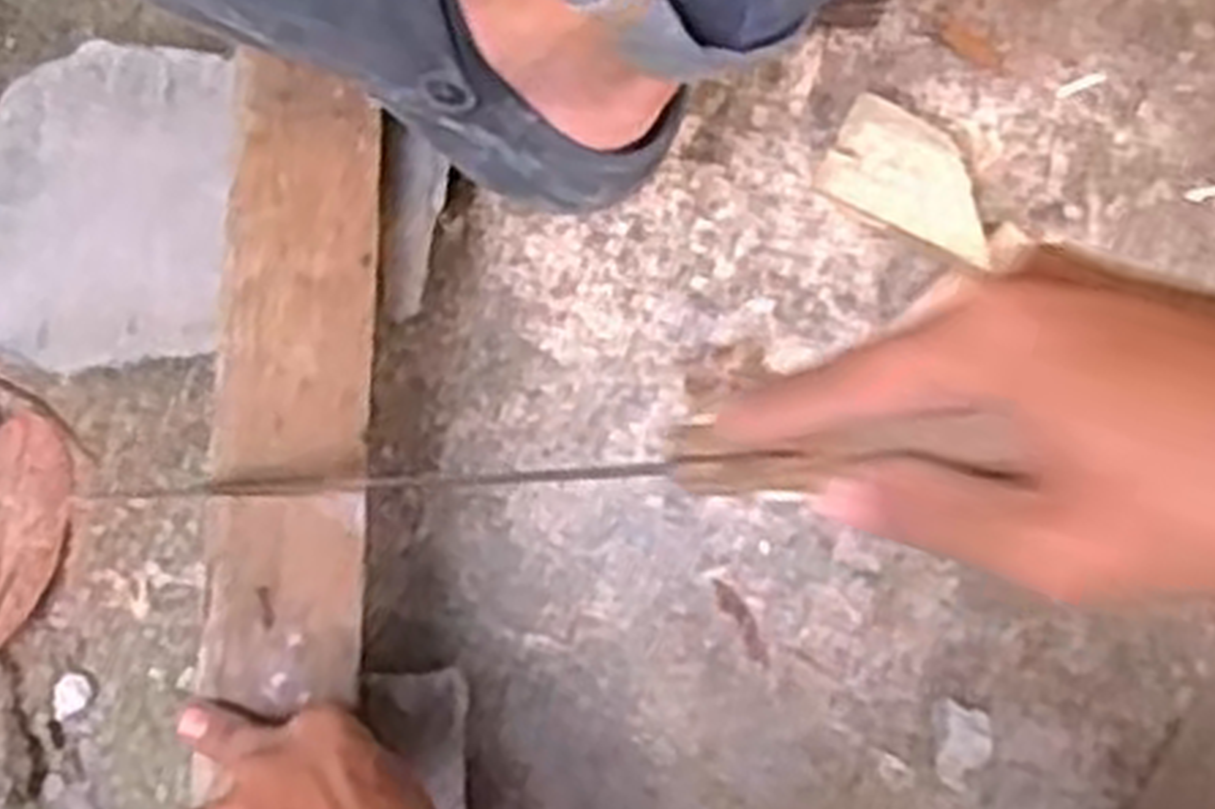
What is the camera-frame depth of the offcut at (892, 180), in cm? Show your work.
Edge pixels: (817, 165), (990, 259)
Real size across the line of sight ≈ 8.8 cm
Size in pixels = √((990 - 817)² + (259 - 165)²) = 197 px
Focal length ≈ 1560 px
Distance = focal length × real size / size in pixels = 1560 × 8.8 / 197 = 69.7 cm
